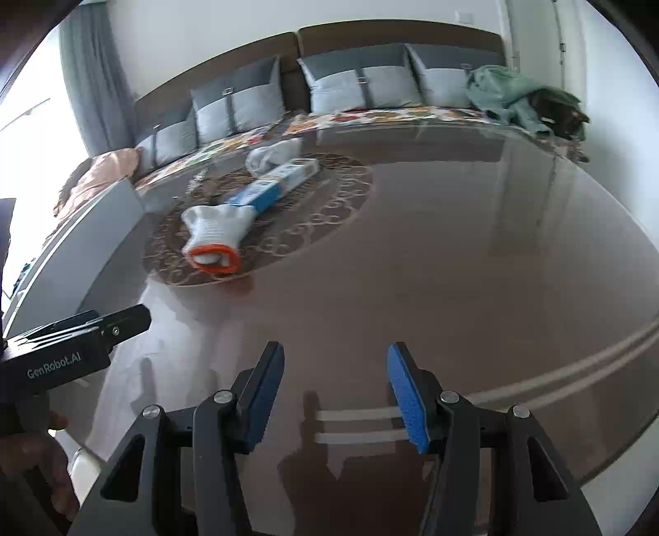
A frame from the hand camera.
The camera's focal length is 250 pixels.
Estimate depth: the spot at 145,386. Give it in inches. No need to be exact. 6 inches
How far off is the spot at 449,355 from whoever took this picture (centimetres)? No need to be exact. 14 centimetres
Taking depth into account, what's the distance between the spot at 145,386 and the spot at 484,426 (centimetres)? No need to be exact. 22 centimetres
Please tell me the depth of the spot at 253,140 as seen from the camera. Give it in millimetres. 907 millimetres
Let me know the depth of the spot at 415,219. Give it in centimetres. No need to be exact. 23 centimetres
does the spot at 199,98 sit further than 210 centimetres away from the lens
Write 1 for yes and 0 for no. 0
